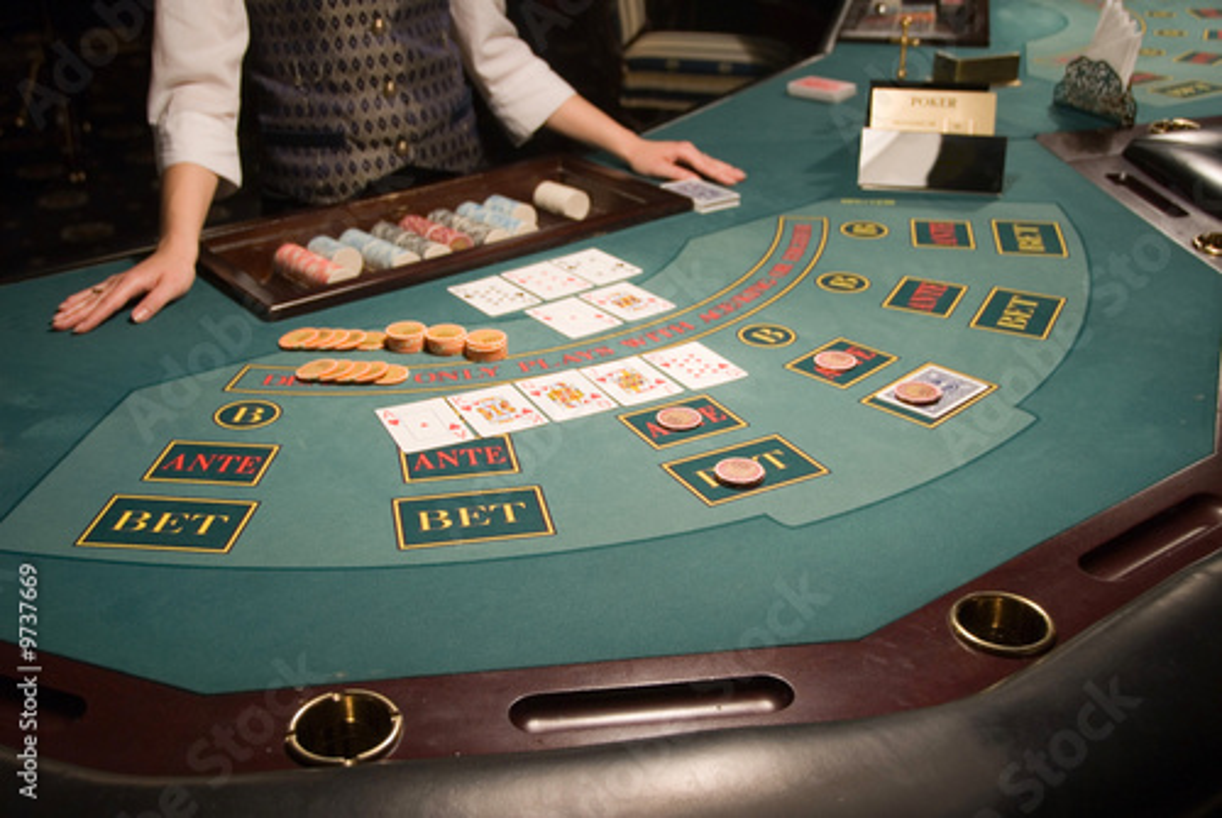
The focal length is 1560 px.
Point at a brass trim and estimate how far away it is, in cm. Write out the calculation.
Pixel: (343, 728)
Endpoints: (284, 741), (402, 719)
Size in the image = √((402 − 284)² + (741 − 719)²) = 120 px
Physical size ≈ 7.2 cm
Distance from the camera = focal length × physical size ÷ size in the image = 1560 × 7.2 ÷ 120 = 93.6 cm
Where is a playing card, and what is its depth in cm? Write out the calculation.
Pixel: (631, 382)
Endpoints: (582, 372), (683, 389)
Size in the image = √((683 − 582)² + (389 − 372)²) = 102 px
Physical size ≈ 8.2 cm
Distance from the camera = focal length × physical size ÷ size in the image = 1560 × 8.2 ÷ 102 = 125.4 cm
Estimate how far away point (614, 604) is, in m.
1.01
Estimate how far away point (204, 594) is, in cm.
102.8
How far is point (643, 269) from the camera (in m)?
1.45
